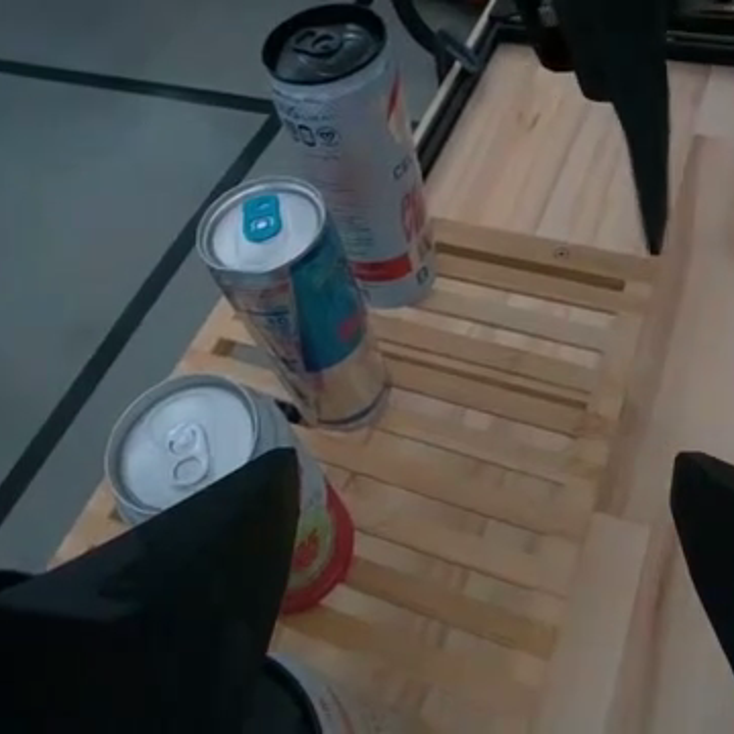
If the white can at 337,78 is pushed straight away from the raspberry-lime can at 200,425, which way does the white can at 337,78 slide in the image, left or right?
Answer: Right.
In Hebrew reading order, which of the raspberry-lime can at 200,425 or the white can at 337,78 would be read first?
Answer: The white can.
